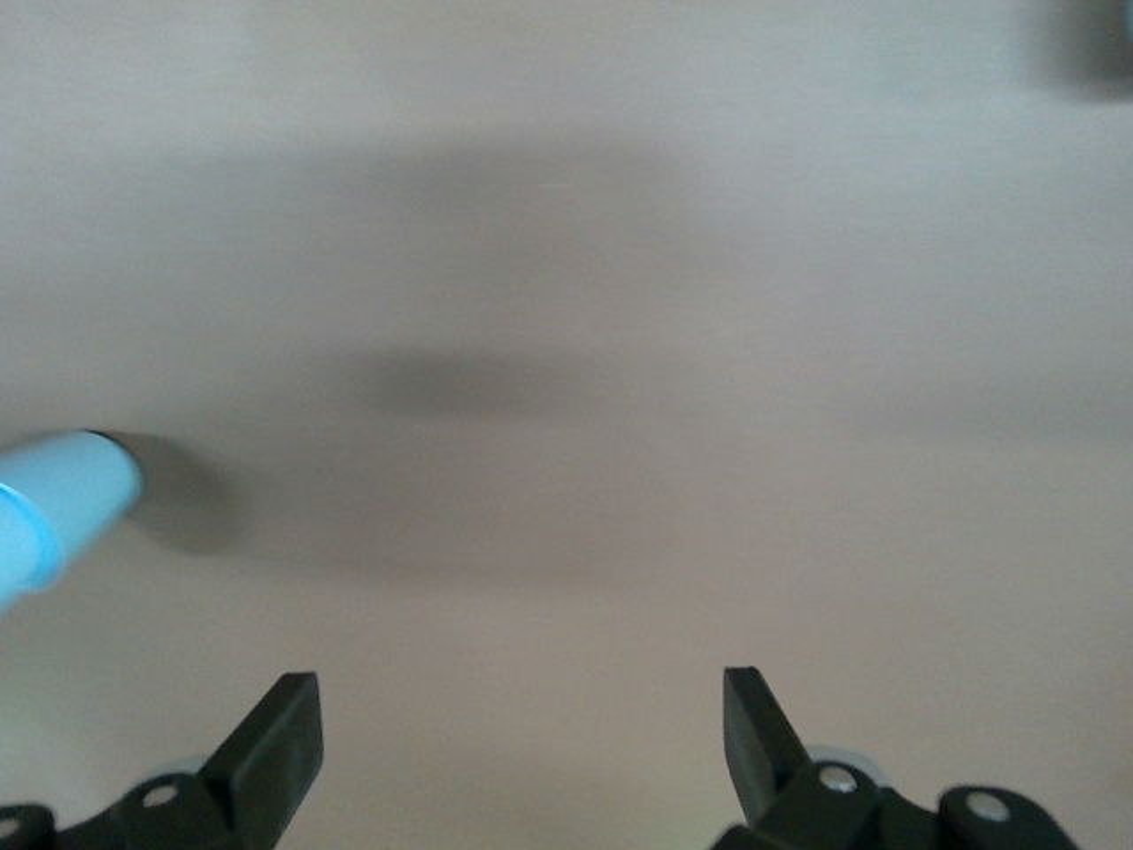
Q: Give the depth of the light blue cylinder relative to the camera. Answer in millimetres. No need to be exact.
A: The camera is 384 mm from the light blue cylinder.
